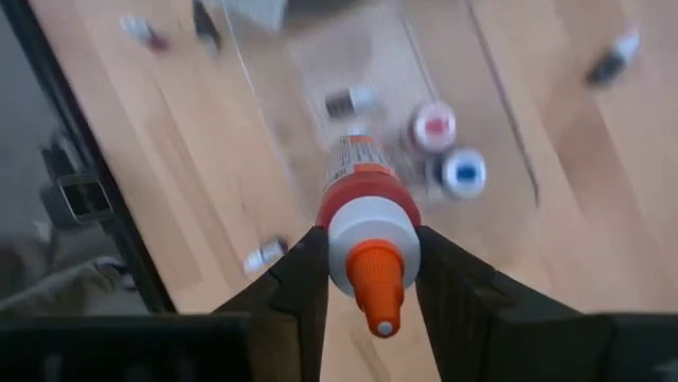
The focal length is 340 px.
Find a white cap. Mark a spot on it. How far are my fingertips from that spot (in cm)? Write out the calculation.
Where the fingertips would meet: pixel (371, 249), depth ≈ 10.9 cm
White cap: pixel (464, 171), depth ≈ 23.3 cm
Ahead = object depth - fingertip depth = 23.3 - 10.9 = 12.4 cm
Right of the fingertips ≈ 7.5 cm
Down from the fingertips ≈ -3.2 cm
Total distance = √(ahead² + right² + down²) = √(12.4² + 7.5² + (-3.2)²) = 14.8 cm
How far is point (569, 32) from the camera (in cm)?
30.3
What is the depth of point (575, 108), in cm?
30.5
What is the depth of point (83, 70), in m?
0.369
